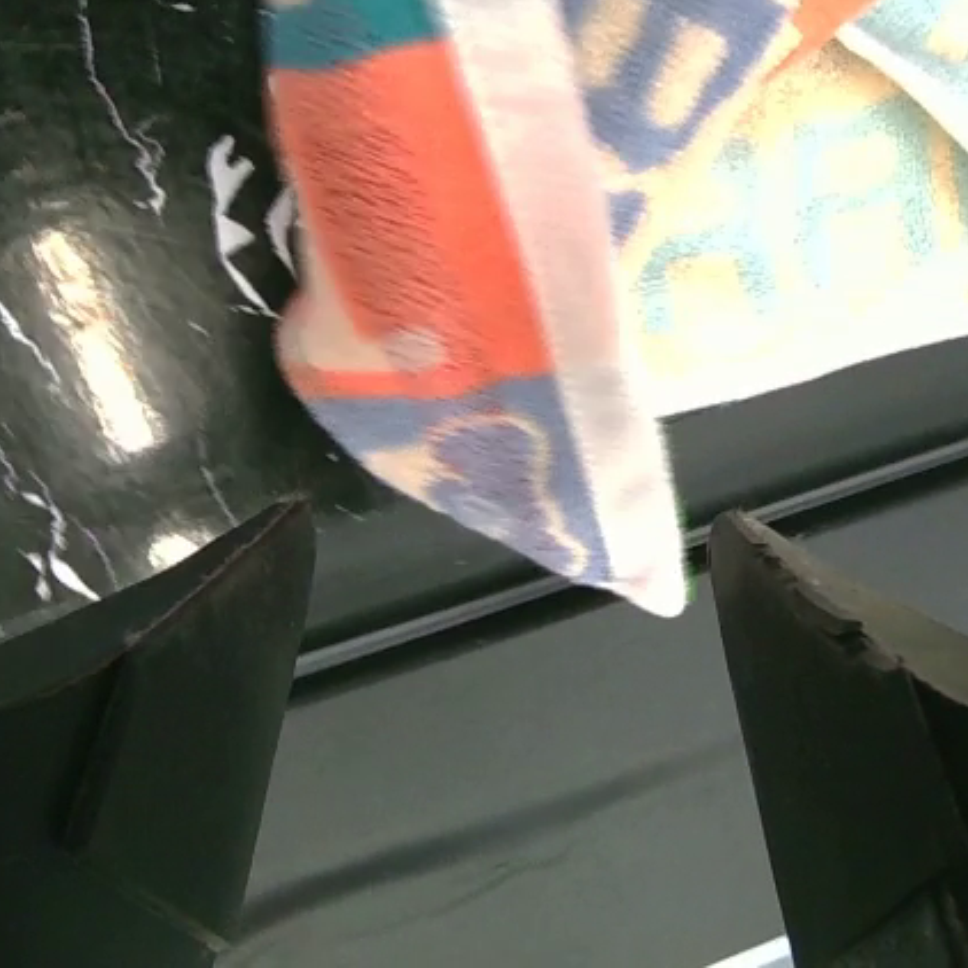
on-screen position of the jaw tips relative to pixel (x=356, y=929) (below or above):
above
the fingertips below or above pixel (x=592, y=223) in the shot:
below
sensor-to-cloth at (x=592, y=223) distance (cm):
13.7
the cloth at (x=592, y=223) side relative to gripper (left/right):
right
